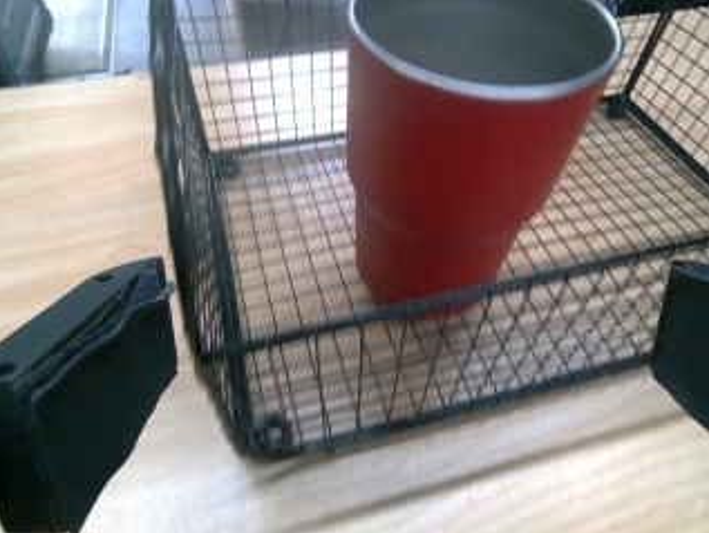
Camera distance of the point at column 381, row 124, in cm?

15.0 cm

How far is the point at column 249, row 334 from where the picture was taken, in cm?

24.1 cm

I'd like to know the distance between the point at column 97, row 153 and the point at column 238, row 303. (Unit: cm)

16.4 cm

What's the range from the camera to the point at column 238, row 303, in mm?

251 mm

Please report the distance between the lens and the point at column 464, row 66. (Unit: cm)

20.1 cm

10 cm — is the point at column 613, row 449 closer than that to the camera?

no

